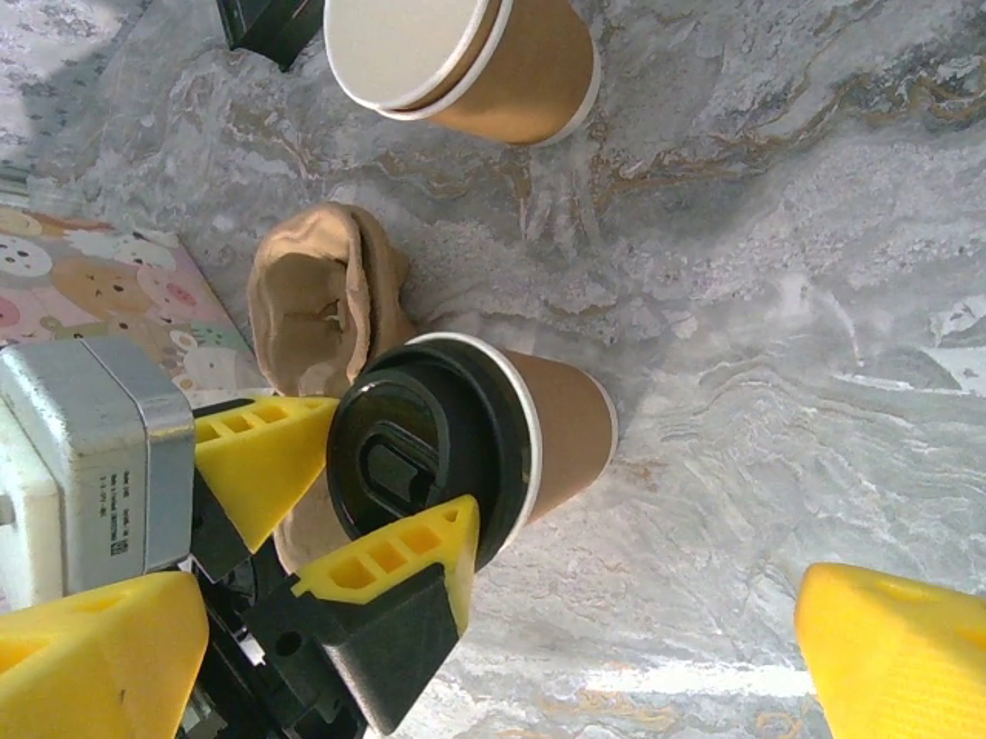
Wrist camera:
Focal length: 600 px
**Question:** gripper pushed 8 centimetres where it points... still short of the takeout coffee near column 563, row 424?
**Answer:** Yes.

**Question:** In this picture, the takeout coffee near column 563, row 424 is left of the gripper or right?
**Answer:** Right.

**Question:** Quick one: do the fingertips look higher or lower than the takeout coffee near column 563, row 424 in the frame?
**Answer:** Lower.

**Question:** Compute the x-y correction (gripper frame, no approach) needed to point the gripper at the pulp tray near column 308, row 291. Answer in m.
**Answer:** Left by 0.116 metres, down by 0.044 metres.

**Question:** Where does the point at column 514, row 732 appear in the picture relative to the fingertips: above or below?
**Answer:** Below.

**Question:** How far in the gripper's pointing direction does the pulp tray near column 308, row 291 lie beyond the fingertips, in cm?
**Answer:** 29.2 centimetres.

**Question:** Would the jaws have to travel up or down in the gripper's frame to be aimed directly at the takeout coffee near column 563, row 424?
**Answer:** Down.

